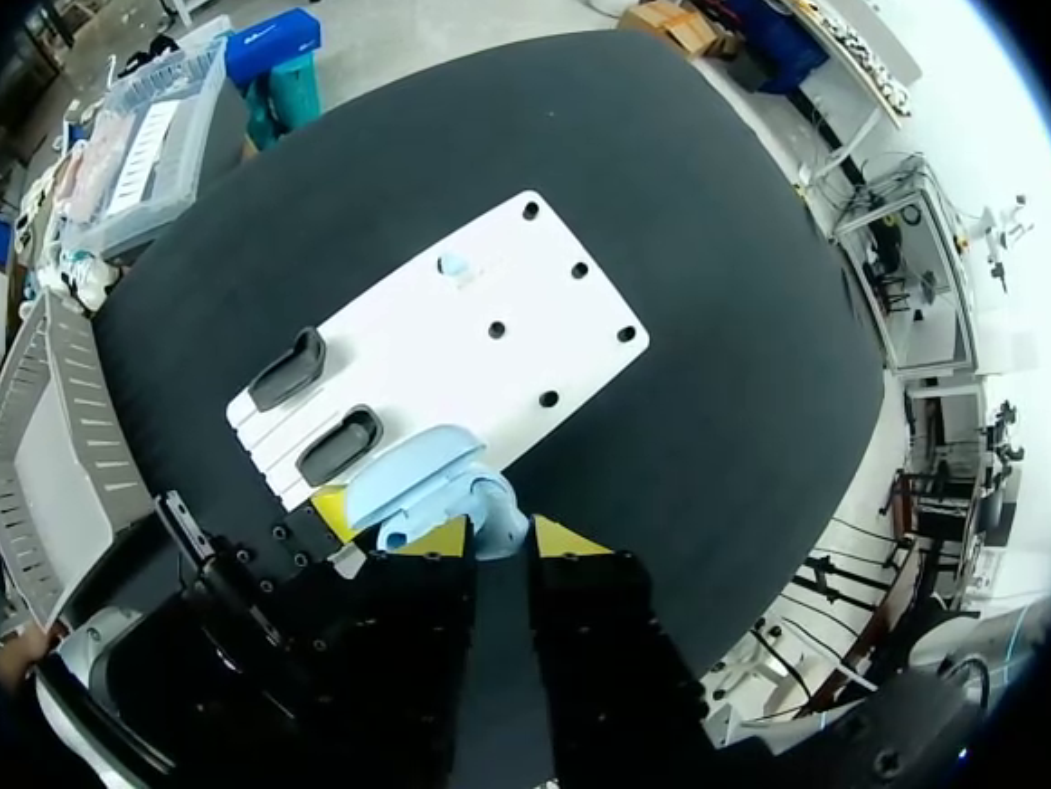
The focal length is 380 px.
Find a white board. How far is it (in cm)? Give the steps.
Pixel: (416, 353)
Opposite edges: (371, 288), (501, 468)
Apparent size = √((501 - 371)² + (468 - 288)²) = 222 px
Actual size ≈ 15.8 cm
Distance from the camera = focal length · actual size / apparent size = 380 · 15.8 / 222 = 27.0 cm
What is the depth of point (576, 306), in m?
0.28
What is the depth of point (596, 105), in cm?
31.7
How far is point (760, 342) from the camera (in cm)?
32.2
